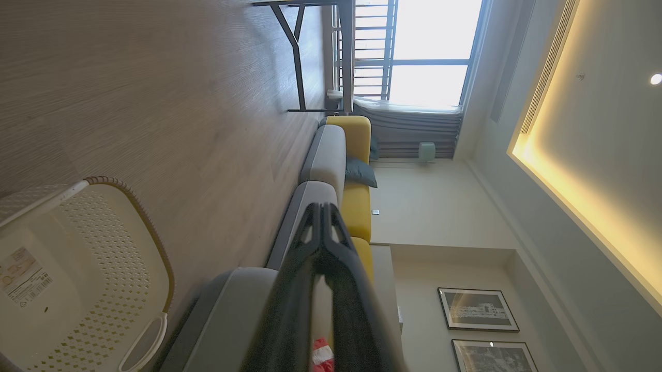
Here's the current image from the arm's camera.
<question>What's the as-the-crow-flies distance from point x=148, y=245 to point x=573, y=87, in m?</question>
<answer>Looks like 3.05 metres.</answer>
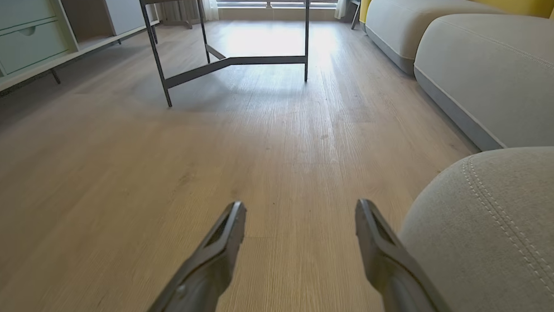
<question>What's the as-the-crow-flies distance from point x=459, y=204 to point x=384, y=96, in m?</question>
<answer>Looks like 1.13 metres.</answer>
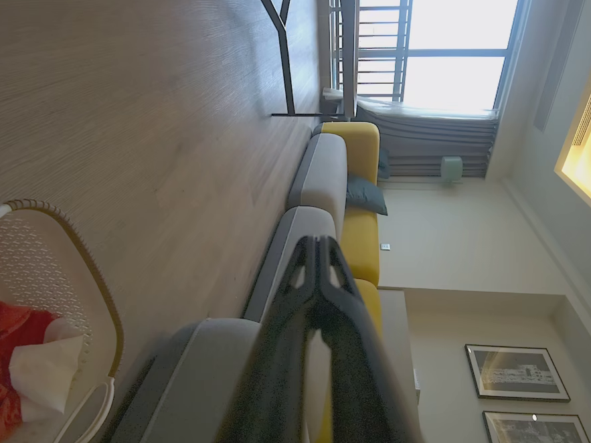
<question>What's the as-the-crow-flies distance from point x=517, y=354 to point x=77, y=15, in m?</question>
<answer>Looks like 3.00 metres.</answer>
